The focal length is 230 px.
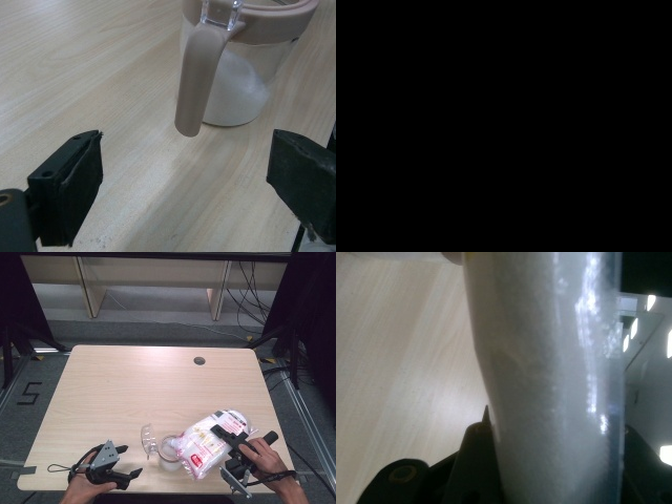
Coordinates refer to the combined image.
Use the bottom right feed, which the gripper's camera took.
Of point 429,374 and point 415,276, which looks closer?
point 415,276

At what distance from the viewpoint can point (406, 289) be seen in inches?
8.37

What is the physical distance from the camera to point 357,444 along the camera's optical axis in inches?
7.53

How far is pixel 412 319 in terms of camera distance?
0.226 m

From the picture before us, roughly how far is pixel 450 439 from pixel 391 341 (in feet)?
0.604

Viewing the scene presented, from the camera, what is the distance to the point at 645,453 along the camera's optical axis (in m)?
0.065

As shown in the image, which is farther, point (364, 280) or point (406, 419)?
point (406, 419)

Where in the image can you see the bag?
(546,366)

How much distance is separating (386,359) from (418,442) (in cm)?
11.3

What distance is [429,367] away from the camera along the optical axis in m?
0.265

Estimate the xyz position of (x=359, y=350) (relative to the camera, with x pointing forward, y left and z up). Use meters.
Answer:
(0.178, 0.109, 0.021)

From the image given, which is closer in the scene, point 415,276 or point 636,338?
point 415,276

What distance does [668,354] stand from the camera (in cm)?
192.8

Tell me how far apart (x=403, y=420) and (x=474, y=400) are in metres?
0.175

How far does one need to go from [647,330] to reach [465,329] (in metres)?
2.277

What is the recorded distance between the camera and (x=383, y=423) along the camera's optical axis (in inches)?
8.44

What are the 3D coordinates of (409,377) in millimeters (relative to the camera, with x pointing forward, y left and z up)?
(235, 96, 1)

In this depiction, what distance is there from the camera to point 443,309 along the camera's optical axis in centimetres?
27.1
